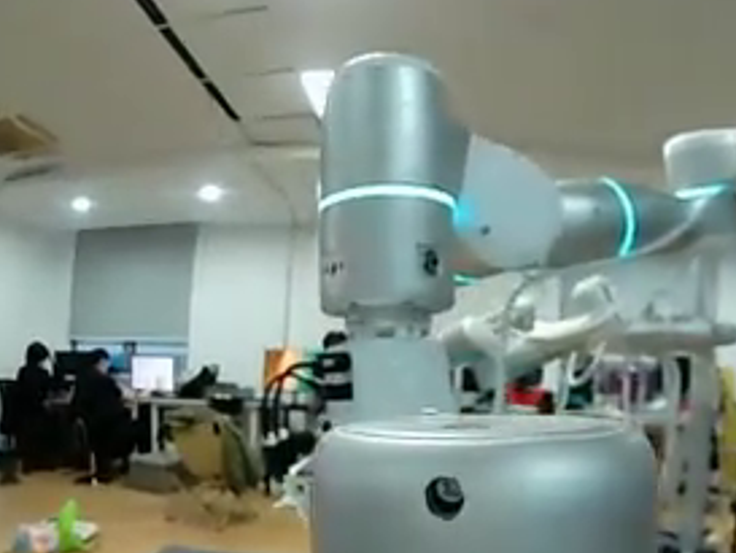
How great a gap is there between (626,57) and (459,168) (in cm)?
270.6

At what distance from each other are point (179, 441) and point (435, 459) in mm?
3874

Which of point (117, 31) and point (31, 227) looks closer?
point (117, 31)

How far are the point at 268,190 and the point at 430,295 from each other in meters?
4.573

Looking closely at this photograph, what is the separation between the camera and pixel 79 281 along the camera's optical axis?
17.944ft

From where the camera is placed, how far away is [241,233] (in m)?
5.339

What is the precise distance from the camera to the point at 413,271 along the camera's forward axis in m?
0.380

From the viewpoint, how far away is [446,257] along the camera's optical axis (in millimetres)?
396

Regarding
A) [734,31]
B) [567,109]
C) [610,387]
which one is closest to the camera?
[734,31]

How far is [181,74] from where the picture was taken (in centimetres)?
305.6

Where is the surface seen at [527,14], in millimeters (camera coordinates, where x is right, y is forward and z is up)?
(666, 2399, 1244)

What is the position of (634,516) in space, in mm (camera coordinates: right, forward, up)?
(34, 64, -31)

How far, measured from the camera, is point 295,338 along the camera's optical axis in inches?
199.77

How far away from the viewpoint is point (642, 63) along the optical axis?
102.05 inches

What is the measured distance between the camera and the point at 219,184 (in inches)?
184.47

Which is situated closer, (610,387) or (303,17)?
(303,17)

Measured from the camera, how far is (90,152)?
405.6 cm

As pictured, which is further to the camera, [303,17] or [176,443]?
[176,443]

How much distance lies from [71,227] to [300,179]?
289.9 cm

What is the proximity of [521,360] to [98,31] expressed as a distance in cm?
258.4

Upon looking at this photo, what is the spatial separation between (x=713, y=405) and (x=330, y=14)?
2408 millimetres

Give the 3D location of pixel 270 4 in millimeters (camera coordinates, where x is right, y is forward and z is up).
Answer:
(-509, 2453, 1276)

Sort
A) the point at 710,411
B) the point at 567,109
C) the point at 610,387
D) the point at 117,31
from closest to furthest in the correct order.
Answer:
the point at 710,411
the point at 117,31
the point at 567,109
the point at 610,387
